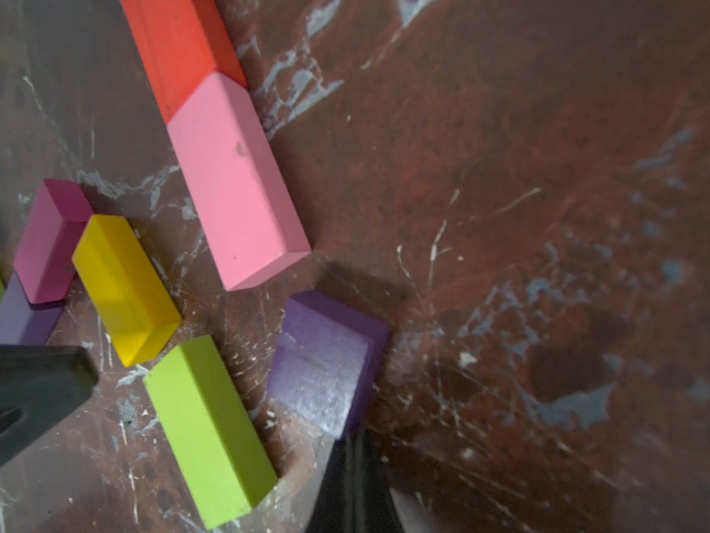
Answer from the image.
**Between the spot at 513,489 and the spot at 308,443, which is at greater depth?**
the spot at 308,443

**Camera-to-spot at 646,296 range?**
2.6 inches

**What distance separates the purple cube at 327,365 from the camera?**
3.3 inches

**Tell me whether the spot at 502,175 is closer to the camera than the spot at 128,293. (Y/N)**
Y

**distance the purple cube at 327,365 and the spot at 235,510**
2.6 inches

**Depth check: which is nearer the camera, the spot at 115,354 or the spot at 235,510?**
the spot at 235,510

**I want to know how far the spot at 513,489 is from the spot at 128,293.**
5.9 inches

